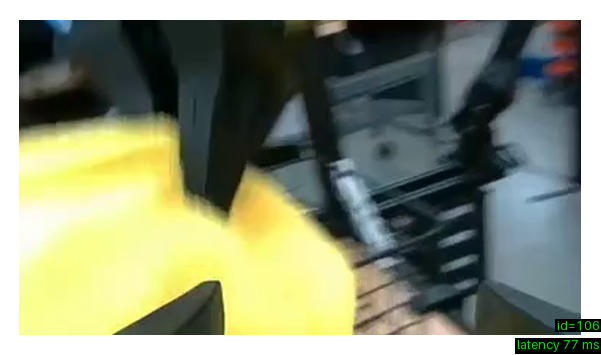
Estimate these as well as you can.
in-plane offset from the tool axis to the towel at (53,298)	left by 71 millimetres, up by 0 millimetres
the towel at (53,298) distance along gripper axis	5 millimetres
